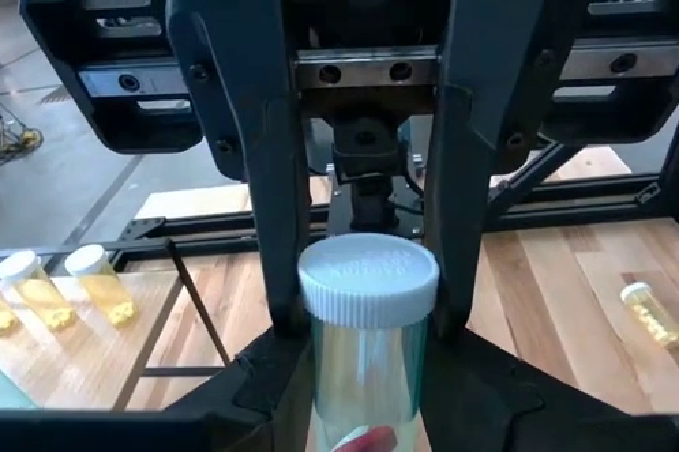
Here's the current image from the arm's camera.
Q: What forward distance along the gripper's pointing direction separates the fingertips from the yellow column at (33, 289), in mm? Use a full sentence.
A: The axial distance from the jaws to the yellow column at (33, 289) is 192 millimetres.
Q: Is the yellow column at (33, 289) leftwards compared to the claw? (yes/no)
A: Yes
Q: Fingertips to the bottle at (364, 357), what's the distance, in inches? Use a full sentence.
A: The gap between the jaw tips and the bottle at (364, 357) is about 1.0 inches.
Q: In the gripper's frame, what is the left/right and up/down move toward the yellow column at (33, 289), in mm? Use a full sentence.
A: To center the yellow column at (33, 289) on the tool axis, the gripper moves 226 millimetres left and 81 millimetres down.
